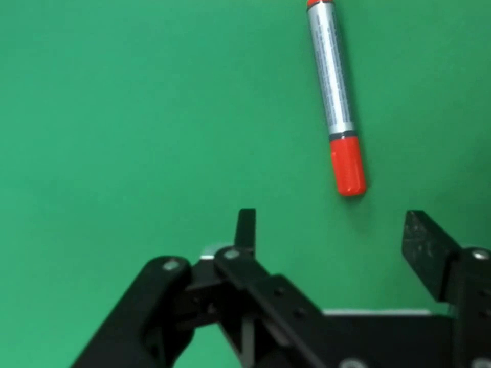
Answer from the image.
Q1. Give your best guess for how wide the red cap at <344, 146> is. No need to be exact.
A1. 2 centimeters

